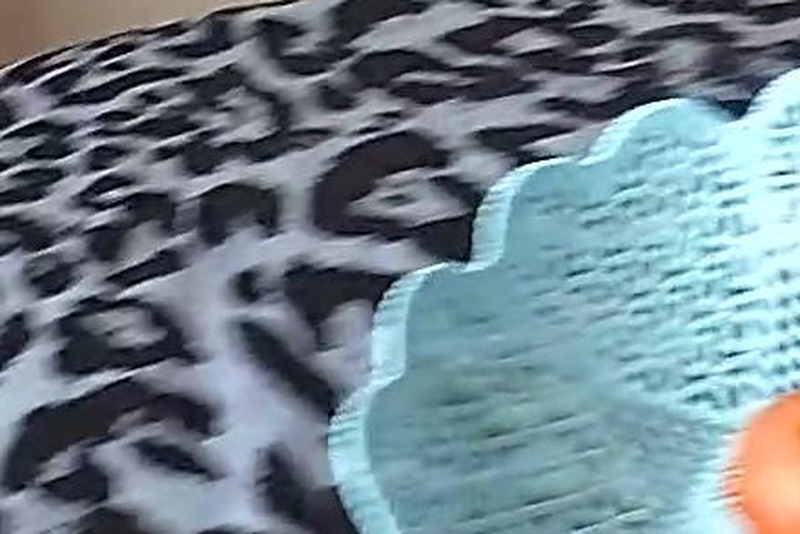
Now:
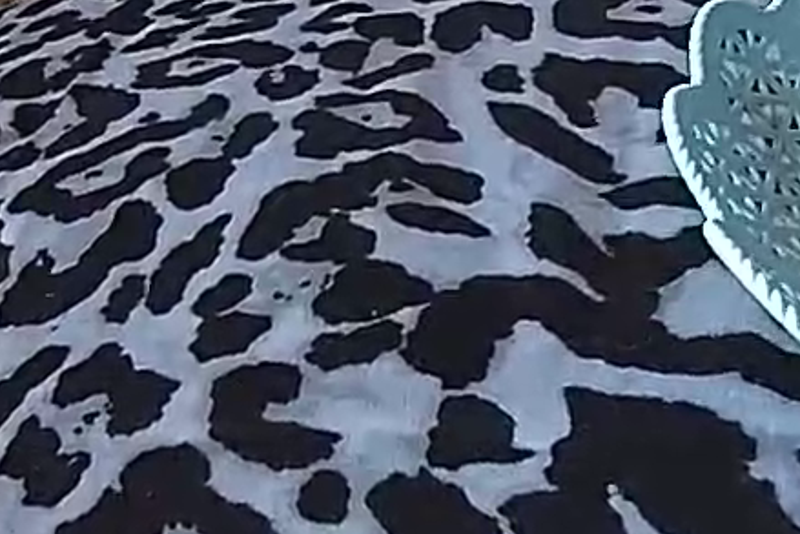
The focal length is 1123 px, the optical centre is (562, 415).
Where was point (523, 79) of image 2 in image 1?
[271, 287]
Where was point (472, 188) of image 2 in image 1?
[210, 424]
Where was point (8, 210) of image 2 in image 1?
out of view
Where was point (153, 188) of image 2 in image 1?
out of view
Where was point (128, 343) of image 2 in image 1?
out of view
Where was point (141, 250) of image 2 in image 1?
out of view
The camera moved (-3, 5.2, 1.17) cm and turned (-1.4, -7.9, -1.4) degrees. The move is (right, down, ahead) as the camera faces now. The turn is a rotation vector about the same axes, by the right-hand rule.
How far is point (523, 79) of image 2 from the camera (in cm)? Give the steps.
Match in image 1: (271, 287)
Lens distortion: too large to triangulate
Estimated depth ≈ 32.5 cm
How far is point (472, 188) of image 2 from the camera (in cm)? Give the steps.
Match in image 1: (210, 424)
Lens distortion: too large to triangulate
Estimated depth ≈ 28.9 cm
